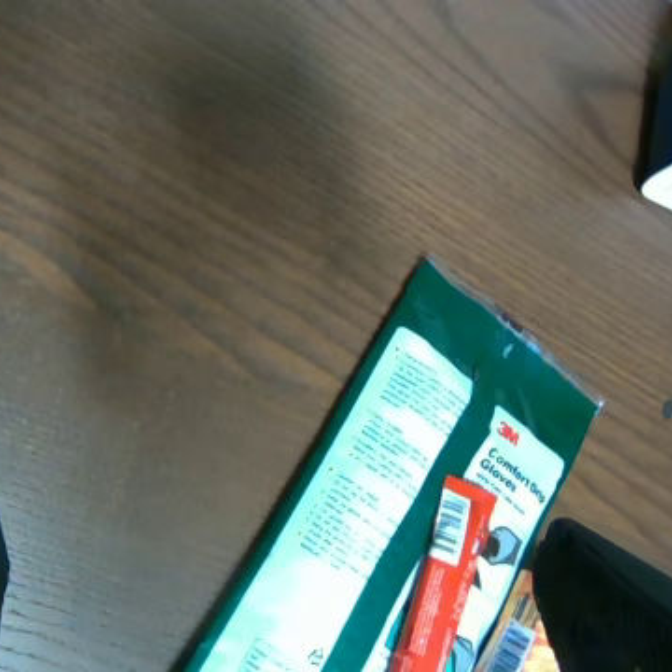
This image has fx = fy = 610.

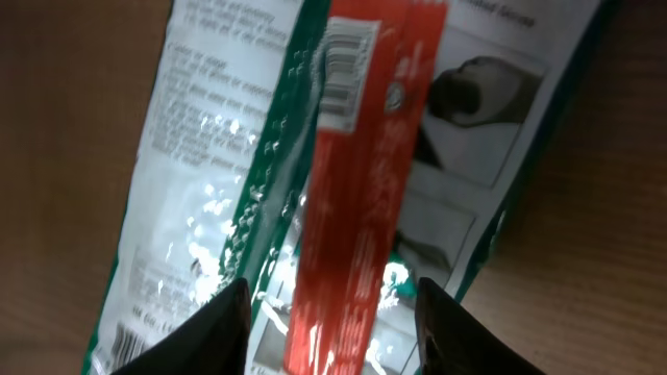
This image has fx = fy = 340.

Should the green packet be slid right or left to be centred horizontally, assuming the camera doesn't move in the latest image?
right

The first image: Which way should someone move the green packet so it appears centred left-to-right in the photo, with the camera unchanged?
left

